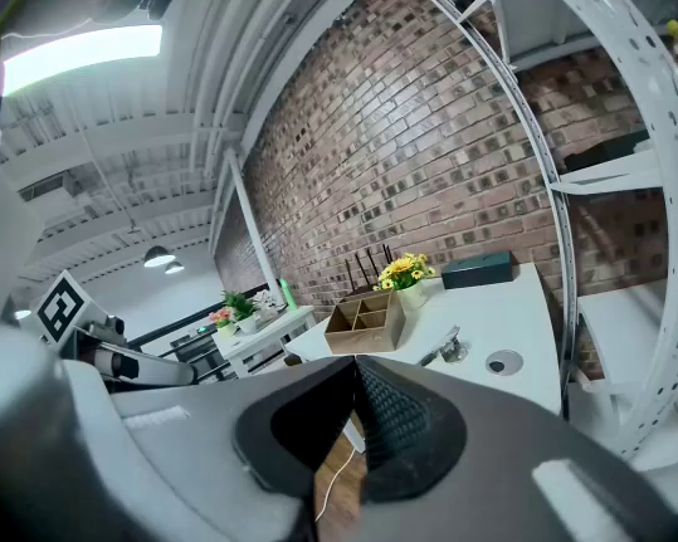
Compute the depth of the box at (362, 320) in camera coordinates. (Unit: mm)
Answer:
about 503 millimetres
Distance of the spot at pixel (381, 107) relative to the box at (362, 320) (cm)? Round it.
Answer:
about 90 centimetres
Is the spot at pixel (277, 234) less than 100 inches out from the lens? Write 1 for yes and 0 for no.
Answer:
1
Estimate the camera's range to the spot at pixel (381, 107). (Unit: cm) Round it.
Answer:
about 68 centimetres
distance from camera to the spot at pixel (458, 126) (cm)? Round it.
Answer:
about 50 centimetres
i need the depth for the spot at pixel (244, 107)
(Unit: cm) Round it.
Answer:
about 158 centimetres
